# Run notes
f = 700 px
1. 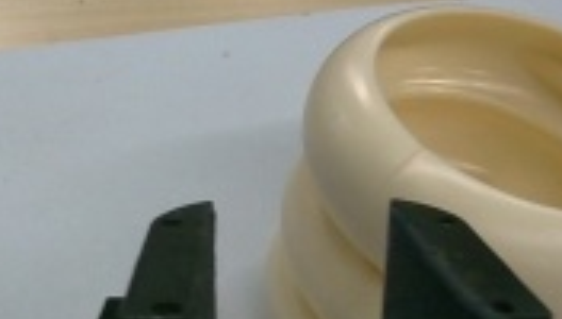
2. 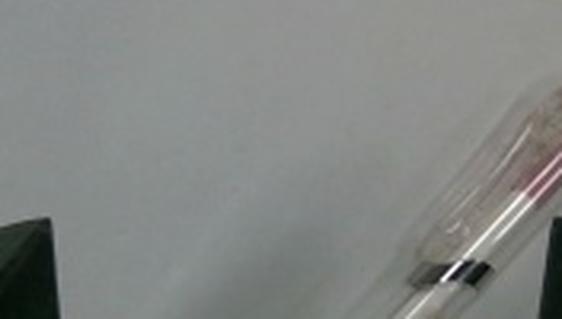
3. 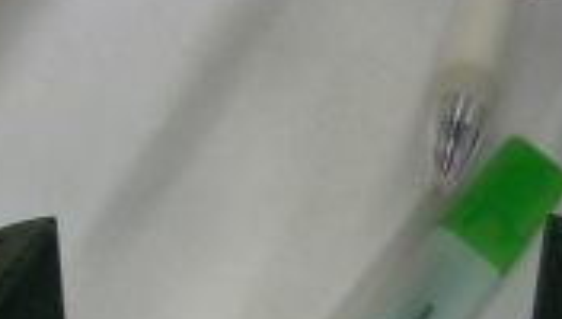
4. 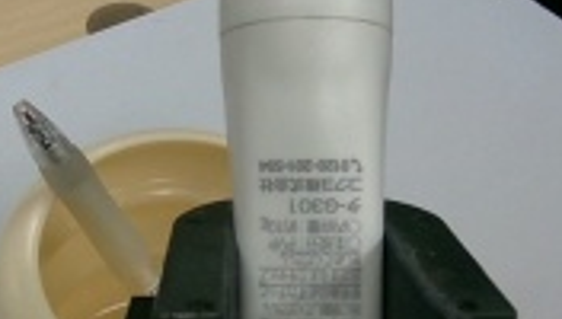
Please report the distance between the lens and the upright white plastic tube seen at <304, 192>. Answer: 0.089 m.
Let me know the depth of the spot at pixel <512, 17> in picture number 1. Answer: 0.203 m.
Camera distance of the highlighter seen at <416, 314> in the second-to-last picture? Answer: 0.193 m.
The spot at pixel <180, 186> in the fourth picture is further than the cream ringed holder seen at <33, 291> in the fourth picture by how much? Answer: 0.048 m.
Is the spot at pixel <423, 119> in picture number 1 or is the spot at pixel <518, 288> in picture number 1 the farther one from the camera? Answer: The spot at pixel <423, 119> in picture number 1.
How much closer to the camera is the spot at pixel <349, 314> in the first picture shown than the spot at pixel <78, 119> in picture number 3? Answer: 0.041 m.
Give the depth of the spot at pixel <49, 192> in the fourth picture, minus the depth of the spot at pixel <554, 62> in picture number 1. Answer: -0.028 m.
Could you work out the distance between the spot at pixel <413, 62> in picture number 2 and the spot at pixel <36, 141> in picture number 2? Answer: 0.084 m.
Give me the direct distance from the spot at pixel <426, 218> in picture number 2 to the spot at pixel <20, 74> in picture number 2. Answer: 0.095 m.
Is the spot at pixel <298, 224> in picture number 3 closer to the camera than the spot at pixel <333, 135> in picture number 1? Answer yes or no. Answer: No.
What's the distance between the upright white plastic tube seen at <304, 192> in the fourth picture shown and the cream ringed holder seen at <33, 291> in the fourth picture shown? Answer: 0.094 m.
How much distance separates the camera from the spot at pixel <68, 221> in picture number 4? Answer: 0.177 m.
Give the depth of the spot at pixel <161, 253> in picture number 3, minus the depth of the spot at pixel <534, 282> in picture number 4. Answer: -0.119 m.
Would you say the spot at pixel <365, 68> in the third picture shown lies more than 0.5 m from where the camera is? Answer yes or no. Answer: No.
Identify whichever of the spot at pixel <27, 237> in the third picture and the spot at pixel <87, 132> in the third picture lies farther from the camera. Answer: The spot at pixel <87, 132> in the third picture.
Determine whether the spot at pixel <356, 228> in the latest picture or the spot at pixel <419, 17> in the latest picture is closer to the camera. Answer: The spot at pixel <356, 228> in the latest picture.
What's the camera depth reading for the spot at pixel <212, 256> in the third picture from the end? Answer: 0.147 m.
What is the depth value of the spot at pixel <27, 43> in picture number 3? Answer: 0.223 m.
